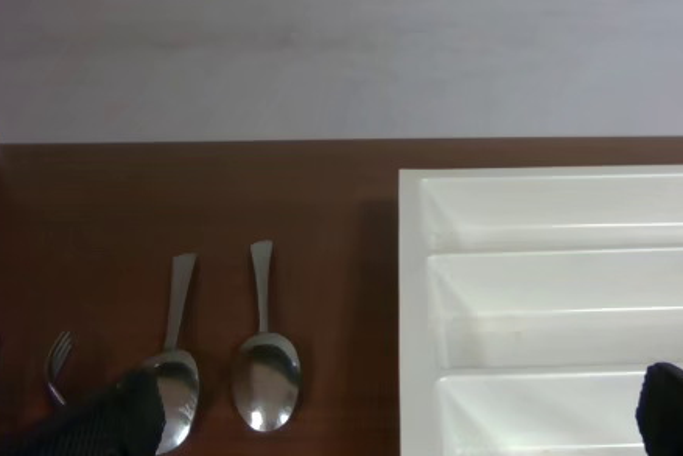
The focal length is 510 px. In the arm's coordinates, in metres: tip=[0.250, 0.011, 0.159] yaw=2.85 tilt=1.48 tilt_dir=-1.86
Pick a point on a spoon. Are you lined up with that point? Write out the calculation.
Spoon: at (266, 366)
Where the gripper would land if lowered vertically: below the picture
Gap right in the picture ≈ -0.085 m
Gap up in the picture ≈ 0.147 m
Picture right, in the arm's axes = (cos(yaw), sin(yaw)) = (cos(2.85), sin(2.85)) = (-0.958, 0.287)
Picture up, in the arm's axes = (-sin(yaw), cos(yaw)) = (-0.287, -0.958)
Move = gap right · picture right + gap up · picture up = -0.085 · (-0.958, 0.287) + 0.147 · (-0.287, -0.958) = (0.039, -0.165) m
Goal = tip + move = (0.250, 0.011) + (0.039, -0.165) = (0.289, -0.154) m
Distance to move = √(0.039² + (-0.165)²) = 0.170 m
Lined up (within 0.02 m)? 0.170 ≥ 0.02, so no
